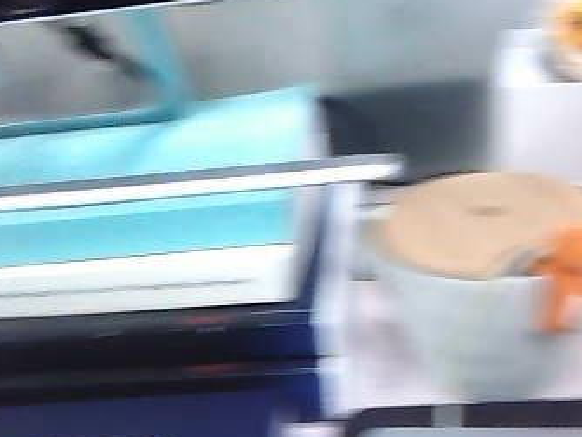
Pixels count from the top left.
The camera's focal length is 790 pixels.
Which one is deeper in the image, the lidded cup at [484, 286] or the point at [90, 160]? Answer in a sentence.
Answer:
The point at [90, 160] is further.
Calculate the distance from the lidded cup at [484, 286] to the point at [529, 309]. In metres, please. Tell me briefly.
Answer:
Looks like 0.022 m.
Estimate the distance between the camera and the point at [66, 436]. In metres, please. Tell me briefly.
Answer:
Estimated at 0.346 m.
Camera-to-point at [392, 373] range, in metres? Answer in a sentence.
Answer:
The camera is 0.392 m from the point at [392, 373].
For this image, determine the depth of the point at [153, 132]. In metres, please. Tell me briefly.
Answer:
Maybe 0.481 m.
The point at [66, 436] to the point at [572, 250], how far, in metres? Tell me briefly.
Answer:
Best guess: 0.229 m.
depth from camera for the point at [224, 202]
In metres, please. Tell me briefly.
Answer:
Somewhere near 0.379 m.
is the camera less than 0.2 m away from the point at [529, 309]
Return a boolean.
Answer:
False
